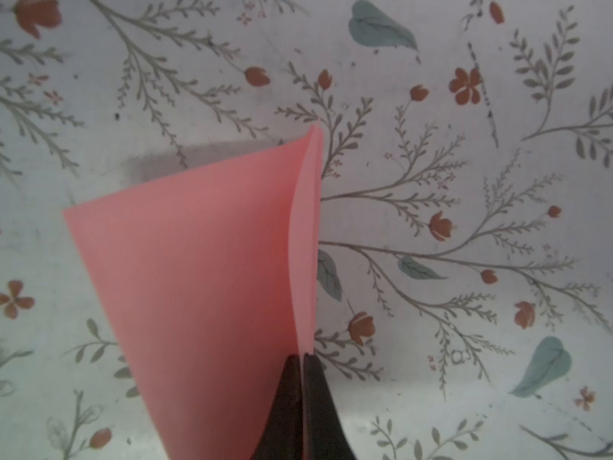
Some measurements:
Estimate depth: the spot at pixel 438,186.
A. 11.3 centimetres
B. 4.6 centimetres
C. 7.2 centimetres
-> A
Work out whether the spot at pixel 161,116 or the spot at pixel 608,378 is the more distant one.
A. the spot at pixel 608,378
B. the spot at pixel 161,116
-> A
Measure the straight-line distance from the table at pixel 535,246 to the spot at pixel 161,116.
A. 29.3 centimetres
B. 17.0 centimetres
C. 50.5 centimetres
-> B
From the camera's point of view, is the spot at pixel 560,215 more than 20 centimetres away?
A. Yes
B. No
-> B
